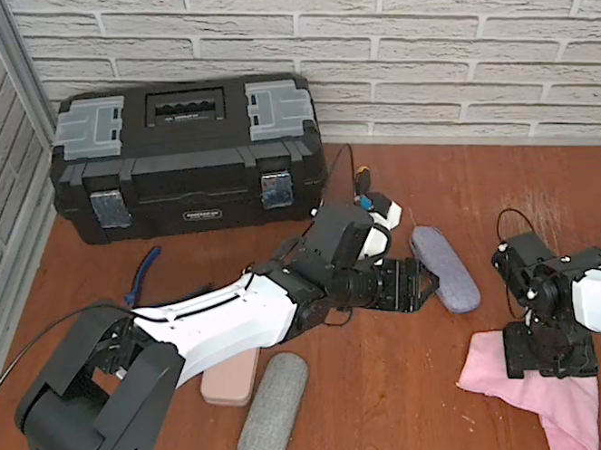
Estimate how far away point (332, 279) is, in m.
0.736
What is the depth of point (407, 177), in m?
1.182
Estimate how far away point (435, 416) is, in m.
0.905
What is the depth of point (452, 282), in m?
0.998
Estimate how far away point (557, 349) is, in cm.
77.0
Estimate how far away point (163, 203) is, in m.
1.001
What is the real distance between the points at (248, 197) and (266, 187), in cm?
3.3
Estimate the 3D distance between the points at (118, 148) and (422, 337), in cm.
53.3
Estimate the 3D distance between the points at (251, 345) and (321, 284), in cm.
11.6
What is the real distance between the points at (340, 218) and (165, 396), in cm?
29.0
